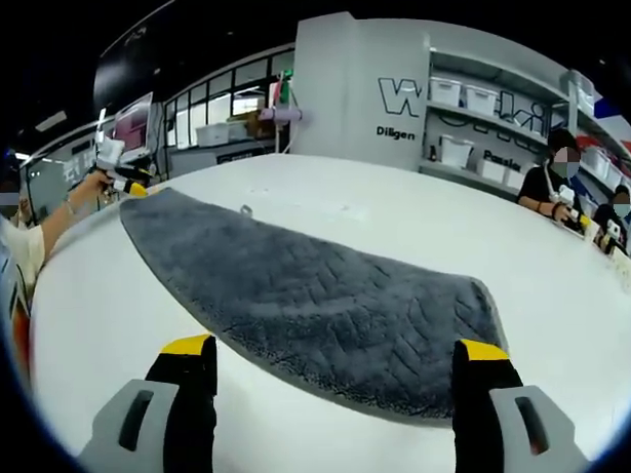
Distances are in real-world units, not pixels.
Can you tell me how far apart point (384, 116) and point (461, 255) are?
2.483 meters

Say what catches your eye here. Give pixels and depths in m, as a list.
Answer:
- grey towel (298, 289): 0.188 m

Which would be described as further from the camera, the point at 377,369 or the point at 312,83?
the point at 312,83

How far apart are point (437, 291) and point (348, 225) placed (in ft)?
0.599

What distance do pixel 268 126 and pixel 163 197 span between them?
103.58 inches

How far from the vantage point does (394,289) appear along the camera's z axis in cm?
18.5

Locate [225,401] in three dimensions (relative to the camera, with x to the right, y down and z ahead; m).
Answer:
(-0.062, 0.107, 0.103)

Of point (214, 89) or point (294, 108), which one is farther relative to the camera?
point (214, 89)

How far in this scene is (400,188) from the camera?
546 mm

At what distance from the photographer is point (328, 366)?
121mm

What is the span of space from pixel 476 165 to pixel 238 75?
4.614 metres

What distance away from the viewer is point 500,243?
291 mm

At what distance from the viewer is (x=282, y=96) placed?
2.131 metres

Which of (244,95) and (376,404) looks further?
(244,95)

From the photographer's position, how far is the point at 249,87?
11.311 feet

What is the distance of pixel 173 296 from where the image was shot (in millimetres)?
179

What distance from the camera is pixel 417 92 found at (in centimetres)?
186.6

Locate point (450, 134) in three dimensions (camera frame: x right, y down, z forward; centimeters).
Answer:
(147.2, -115.0, 187.1)
